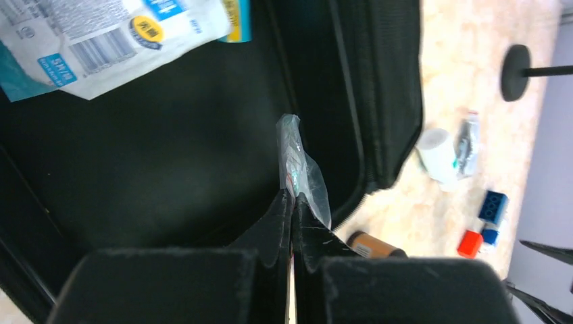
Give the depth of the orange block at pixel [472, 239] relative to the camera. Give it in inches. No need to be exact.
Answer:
23
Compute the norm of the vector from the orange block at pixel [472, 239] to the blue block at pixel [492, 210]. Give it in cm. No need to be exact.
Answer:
8
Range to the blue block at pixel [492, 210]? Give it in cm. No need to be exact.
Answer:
60
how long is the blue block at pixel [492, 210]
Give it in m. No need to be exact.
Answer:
0.07
